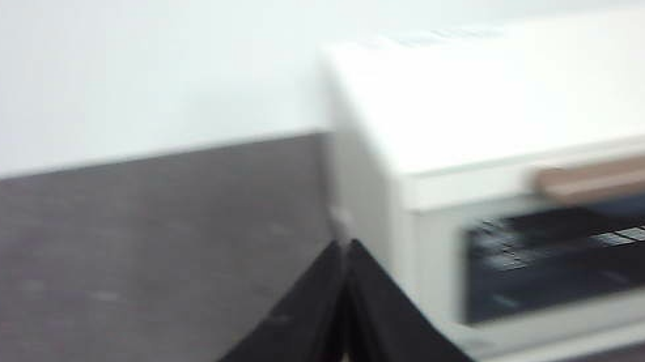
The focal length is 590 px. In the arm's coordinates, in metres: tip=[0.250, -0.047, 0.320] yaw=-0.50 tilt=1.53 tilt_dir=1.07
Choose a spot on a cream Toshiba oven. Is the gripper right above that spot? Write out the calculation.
Cream Toshiba oven: pixel (543, 174)
Spot straight below the gripper: below the picture
Gap right in the picture ≈ 0.107 m
Gap up in the picture ≈ 0.201 m
Picture right, in the arm's axes = (cos(yaw), sin(yaw)) = (cos(-0.50), sin(-0.50)) = (0.878, -0.479)
Picture up, in the arm's axes = (-sin(yaw), cos(yaw)) = (0.479, 0.878)
Move = gap right · picture right + gap up · picture up = 0.107 · (0.878, -0.479) + 0.201 · (0.479, 0.878) = (0.190, 0.125) m
New position = tip + move = (0.250, -0.047) + (0.190, 0.125) = (0.440, 0.078) m
Length of the move = √(0.190² + 0.125²) = 0.227 m
Lined up (within 0.02 m)? 0.227 ≥ 0.02, so no
